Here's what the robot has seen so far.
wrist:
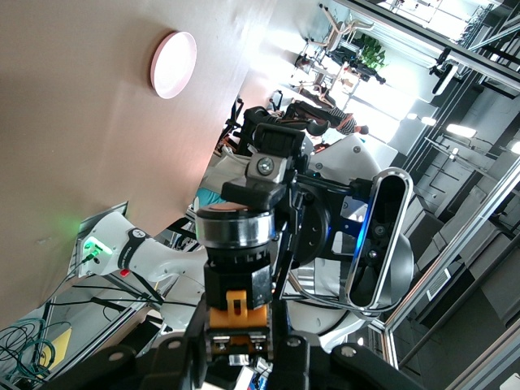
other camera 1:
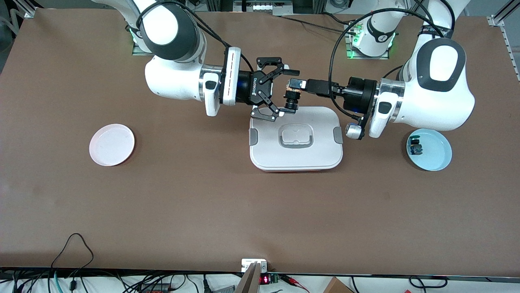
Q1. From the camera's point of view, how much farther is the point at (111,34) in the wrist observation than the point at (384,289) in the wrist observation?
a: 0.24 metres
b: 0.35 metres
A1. b: 0.35 metres

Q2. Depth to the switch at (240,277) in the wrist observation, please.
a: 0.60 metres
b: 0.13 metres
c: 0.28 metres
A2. b: 0.13 metres

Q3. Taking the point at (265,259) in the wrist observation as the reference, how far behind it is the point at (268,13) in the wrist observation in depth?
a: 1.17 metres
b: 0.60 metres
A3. a: 1.17 metres

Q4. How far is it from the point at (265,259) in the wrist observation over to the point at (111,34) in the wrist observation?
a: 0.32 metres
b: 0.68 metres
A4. b: 0.68 metres

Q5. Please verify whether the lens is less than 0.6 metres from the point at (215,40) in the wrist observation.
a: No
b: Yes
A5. a: No

